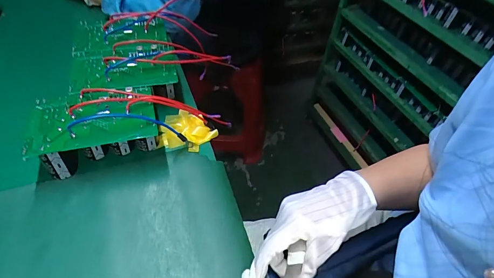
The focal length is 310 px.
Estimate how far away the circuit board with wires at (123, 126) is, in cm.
44.7
